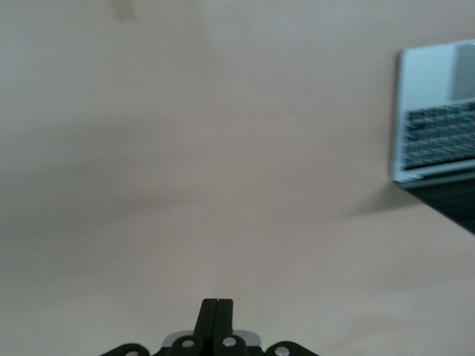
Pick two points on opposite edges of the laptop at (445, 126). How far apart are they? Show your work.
Real span ≈ 25.2 cm
Edge pixels: (445, 44), (445, 215)
Span in pixels = 215 - 44 = 171 px
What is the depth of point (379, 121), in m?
0.51
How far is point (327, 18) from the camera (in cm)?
43.8
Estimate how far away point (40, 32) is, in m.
0.41
